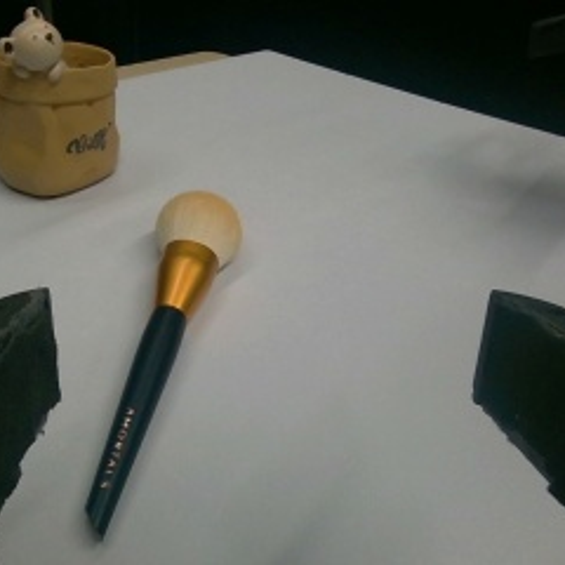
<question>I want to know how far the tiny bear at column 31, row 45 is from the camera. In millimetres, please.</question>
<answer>About 267 mm</answer>
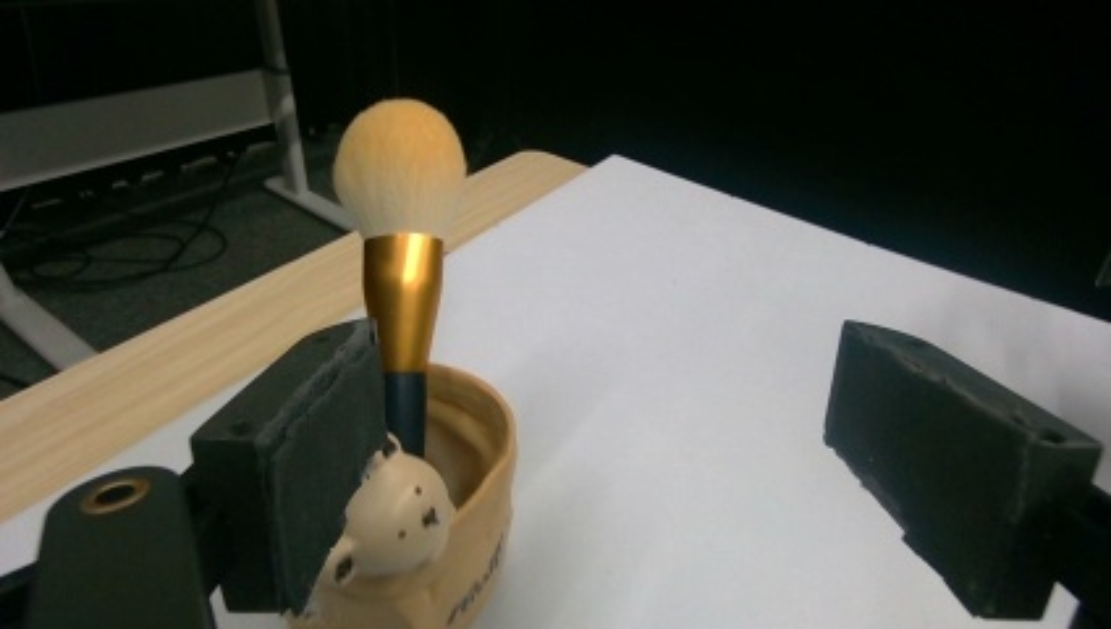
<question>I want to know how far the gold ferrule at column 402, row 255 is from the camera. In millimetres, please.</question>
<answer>About 188 mm</answer>
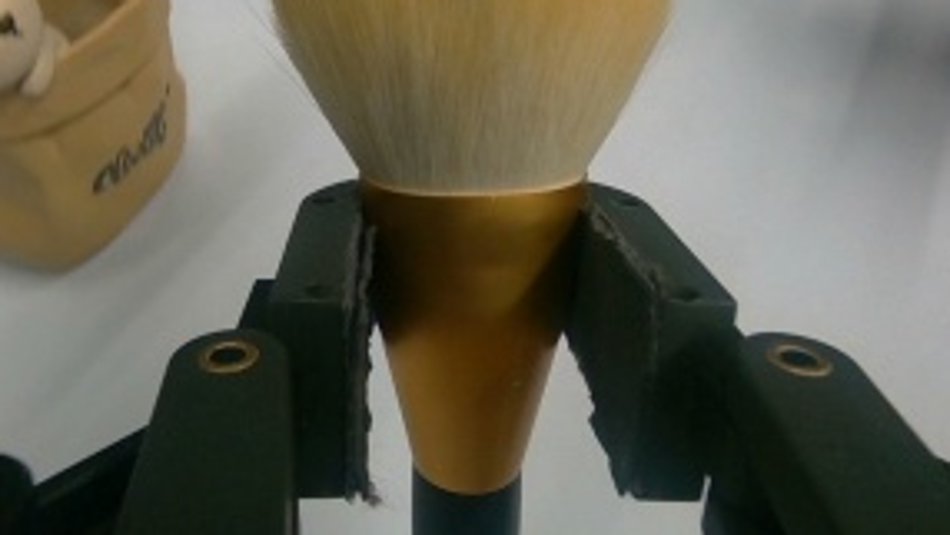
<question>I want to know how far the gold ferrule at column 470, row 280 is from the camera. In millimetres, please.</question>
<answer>About 82 mm</answer>
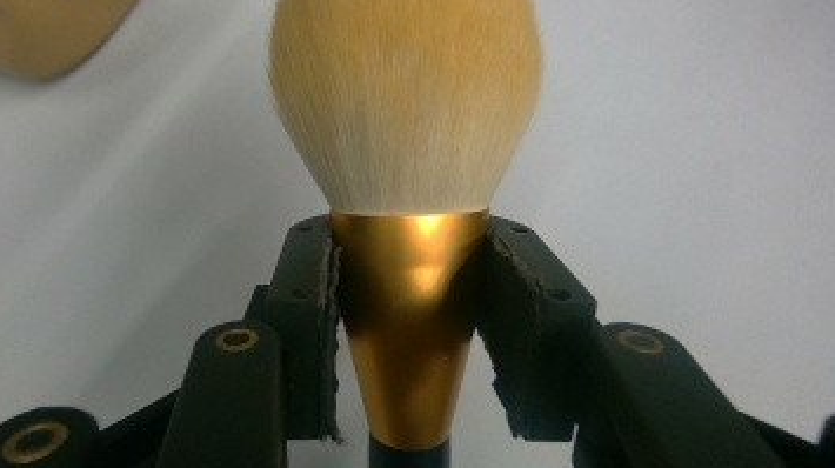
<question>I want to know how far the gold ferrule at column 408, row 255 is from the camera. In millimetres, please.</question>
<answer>About 77 mm</answer>
